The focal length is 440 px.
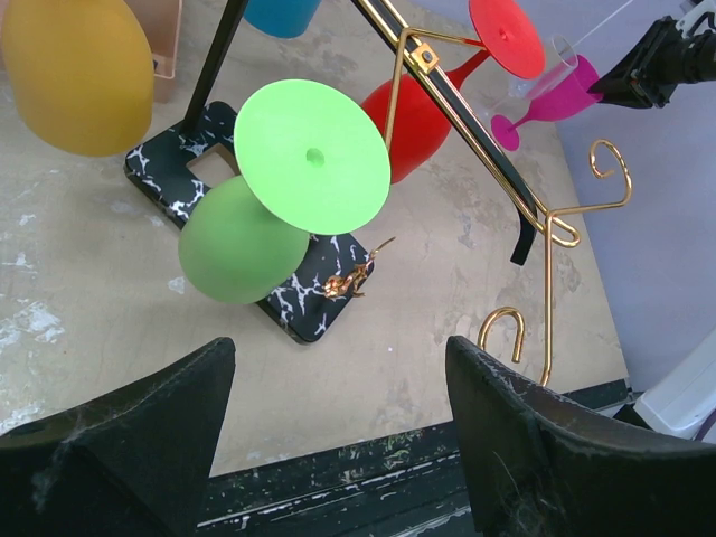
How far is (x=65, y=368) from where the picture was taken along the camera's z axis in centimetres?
35.5

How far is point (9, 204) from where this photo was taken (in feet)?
1.199

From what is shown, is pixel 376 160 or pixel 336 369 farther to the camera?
pixel 336 369

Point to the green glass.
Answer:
(241, 239)

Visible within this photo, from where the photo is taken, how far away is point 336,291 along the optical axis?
489mm

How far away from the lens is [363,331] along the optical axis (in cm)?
51.8

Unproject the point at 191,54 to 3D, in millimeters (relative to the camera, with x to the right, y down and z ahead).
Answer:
(-200, -253, 501)

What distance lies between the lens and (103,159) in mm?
415

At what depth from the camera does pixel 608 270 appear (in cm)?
86.5

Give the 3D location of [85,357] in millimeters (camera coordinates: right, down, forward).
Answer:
(-235, 72, 364)

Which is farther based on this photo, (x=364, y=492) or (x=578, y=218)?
(x=578, y=218)

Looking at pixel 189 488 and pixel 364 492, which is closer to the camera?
pixel 189 488

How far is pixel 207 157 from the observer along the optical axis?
0.465 meters

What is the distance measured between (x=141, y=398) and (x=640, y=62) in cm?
74.5

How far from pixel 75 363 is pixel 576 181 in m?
0.939

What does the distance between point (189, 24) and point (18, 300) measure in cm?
36.4

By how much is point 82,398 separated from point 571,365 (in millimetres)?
682

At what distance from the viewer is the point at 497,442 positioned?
9.4 centimetres
